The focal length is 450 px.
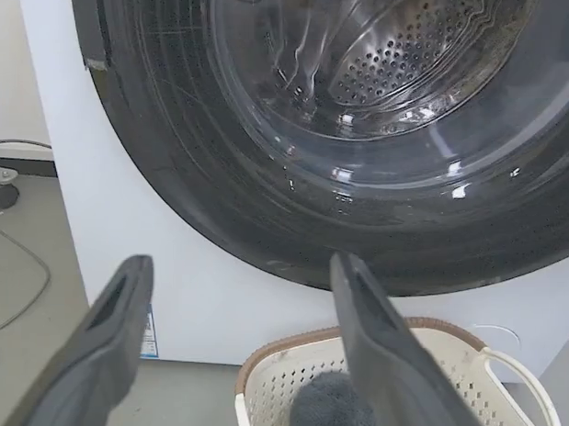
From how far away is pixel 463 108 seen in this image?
0.464 metres

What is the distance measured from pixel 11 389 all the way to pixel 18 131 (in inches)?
24.30

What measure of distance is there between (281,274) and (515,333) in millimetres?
318

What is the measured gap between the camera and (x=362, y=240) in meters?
0.446

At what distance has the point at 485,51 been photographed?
17.33 inches

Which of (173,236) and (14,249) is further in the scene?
(14,249)

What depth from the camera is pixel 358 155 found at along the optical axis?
47.1 centimetres

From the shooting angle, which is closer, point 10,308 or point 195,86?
point 195,86

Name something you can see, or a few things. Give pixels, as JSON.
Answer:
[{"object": "perforated steel drum", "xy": [403, 51]}]

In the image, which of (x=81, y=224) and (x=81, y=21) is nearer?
(x=81, y=21)

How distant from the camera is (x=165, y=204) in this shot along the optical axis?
456 millimetres

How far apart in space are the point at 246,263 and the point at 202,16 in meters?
0.255

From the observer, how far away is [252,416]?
47.0 cm

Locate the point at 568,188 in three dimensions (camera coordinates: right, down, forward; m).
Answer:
(0.252, -0.021, 0.413)

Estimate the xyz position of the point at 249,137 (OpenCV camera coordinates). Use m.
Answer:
(-0.034, -0.071, 0.426)

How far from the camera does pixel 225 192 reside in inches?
16.54

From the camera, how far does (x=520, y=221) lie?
0.431 metres

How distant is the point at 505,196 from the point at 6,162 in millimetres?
1035
